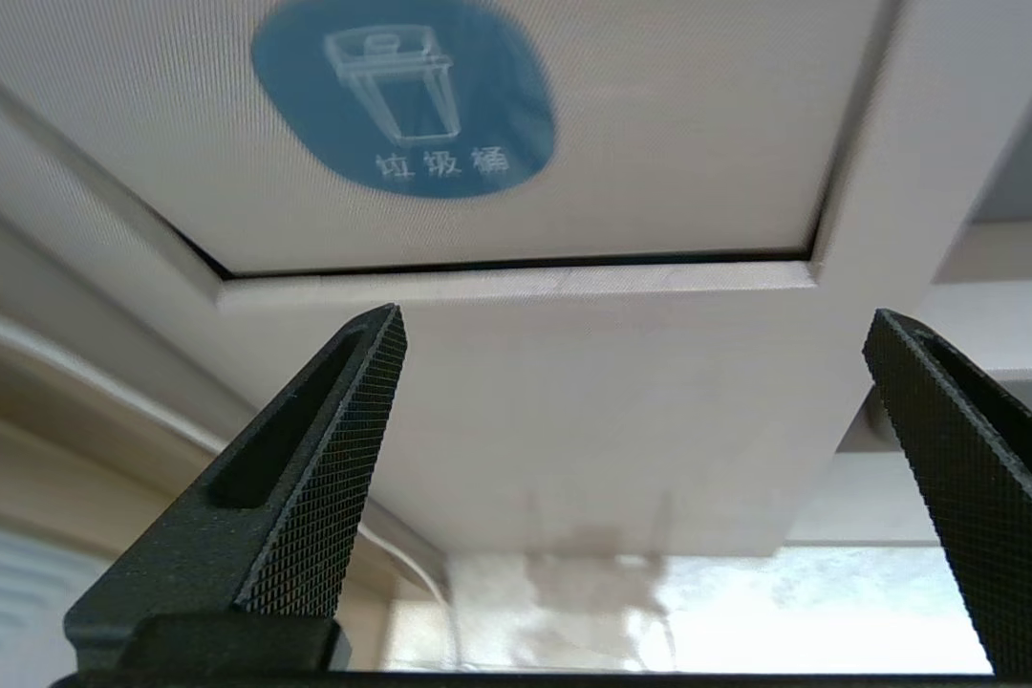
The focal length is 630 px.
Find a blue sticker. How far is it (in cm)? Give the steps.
Location: (403, 79)
Edges: (270, 98), (549, 98)
Apparent size = 549 - 270 = 279 px
Actual size ≈ 8.9 cm
Distance = focal length · actual size / apparent size = 630 · 8.9 / 279 = 20.1 cm
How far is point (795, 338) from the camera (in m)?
0.304
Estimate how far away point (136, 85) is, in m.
0.194
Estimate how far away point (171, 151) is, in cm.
21.7
